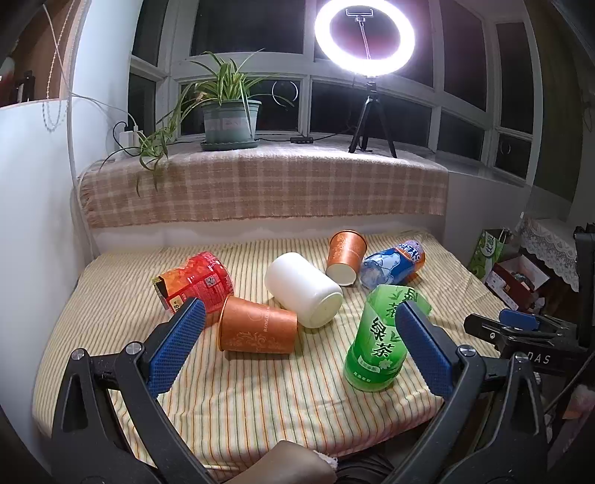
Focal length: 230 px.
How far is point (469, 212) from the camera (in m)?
0.60
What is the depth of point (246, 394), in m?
0.20
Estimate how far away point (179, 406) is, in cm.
17.5
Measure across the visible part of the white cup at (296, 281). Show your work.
Physical span ≈ 11.5 cm
Endpoints: (274, 260), (333, 317)
Span in the image = √((333 - 274)² + (317 - 260)²) = 82 px
